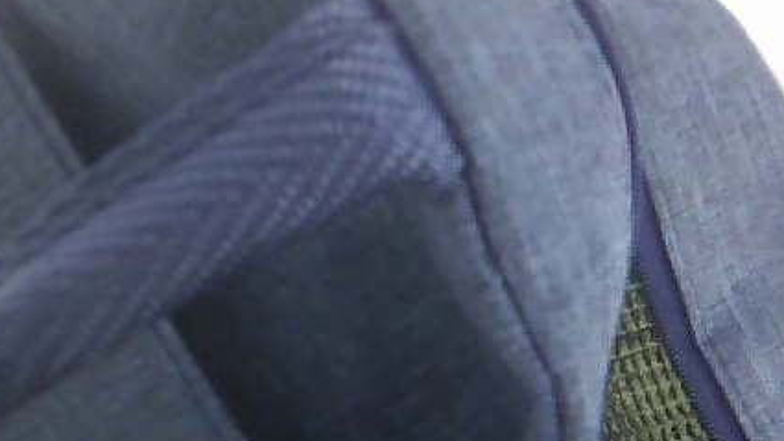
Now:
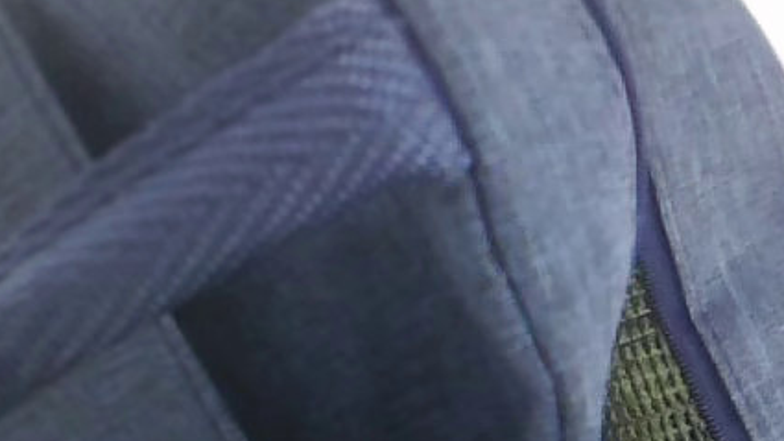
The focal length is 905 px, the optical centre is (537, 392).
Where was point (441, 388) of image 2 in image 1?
moved
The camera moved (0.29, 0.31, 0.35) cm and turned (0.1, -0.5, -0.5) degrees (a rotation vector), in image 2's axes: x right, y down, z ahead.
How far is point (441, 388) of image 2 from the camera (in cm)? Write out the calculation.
Same point in image 1: it moved, so can't triangulate
Depth by eye ~ 10.6 cm
